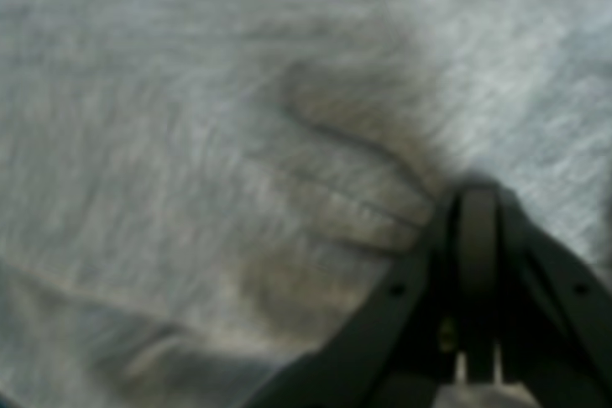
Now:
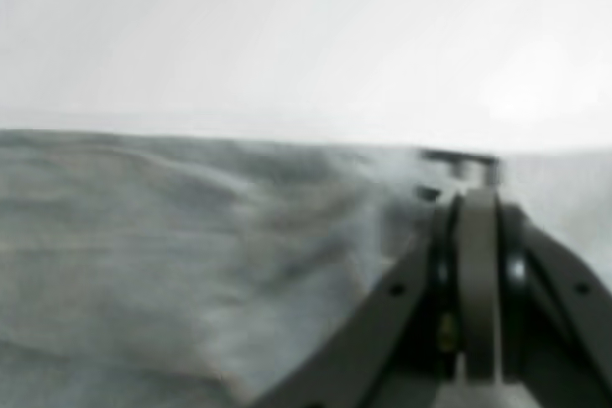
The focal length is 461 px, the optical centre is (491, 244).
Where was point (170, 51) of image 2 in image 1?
out of view
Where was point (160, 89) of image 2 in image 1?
out of view
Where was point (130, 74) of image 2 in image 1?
out of view
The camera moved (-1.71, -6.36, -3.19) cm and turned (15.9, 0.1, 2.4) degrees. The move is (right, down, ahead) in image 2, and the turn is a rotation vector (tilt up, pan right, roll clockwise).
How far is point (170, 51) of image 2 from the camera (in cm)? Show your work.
Same point in image 1: out of view, so can't triangulate
Depth ≈ 25.4 cm
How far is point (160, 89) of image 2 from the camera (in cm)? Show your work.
Same point in image 1: out of view, so can't triangulate
Depth ≈ 24.9 cm
